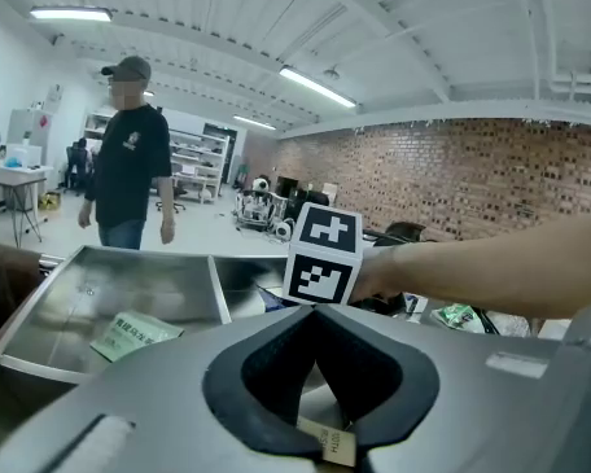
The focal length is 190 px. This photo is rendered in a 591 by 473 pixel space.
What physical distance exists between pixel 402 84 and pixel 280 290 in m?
2.94

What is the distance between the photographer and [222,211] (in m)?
4.45

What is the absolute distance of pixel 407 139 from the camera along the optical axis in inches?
87.07

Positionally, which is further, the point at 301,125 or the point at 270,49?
the point at 301,125

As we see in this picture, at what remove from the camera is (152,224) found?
2.78m

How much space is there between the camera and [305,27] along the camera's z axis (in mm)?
1314

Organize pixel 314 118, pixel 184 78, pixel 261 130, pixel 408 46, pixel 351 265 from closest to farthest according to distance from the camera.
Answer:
pixel 351 265
pixel 408 46
pixel 184 78
pixel 314 118
pixel 261 130

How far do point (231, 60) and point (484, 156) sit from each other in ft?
11.91

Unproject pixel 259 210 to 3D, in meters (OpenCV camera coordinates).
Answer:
(-0.698, -0.495, 3.756)

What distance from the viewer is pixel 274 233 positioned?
12.467 feet

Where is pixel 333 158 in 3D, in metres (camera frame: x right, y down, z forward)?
(0.713, -1.435, 3.380)

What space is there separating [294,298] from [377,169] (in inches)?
115.51

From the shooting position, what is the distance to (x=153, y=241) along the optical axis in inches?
92.60

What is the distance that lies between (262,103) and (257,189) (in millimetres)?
1817

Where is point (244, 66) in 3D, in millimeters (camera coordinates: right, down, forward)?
(-858, -2637, 2324)

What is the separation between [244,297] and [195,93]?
5014 mm

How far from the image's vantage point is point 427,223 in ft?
6.82

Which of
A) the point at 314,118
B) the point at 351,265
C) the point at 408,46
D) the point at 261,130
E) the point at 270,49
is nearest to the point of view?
the point at 351,265

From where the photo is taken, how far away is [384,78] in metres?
1.88

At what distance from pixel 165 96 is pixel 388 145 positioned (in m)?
4.86

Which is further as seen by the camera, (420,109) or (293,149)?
(293,149)

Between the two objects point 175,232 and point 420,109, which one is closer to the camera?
point 420,109

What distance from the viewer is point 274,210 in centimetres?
394.7
